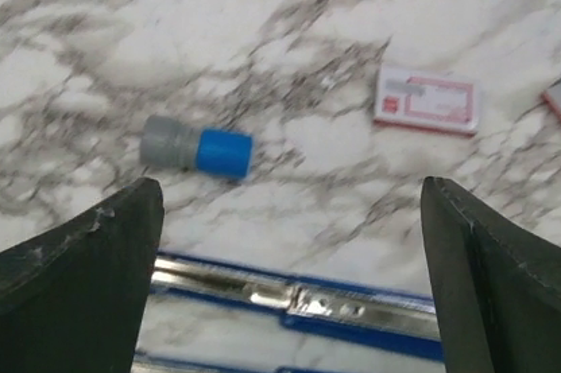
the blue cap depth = 34.7 cm.
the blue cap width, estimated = 3.3 cm.
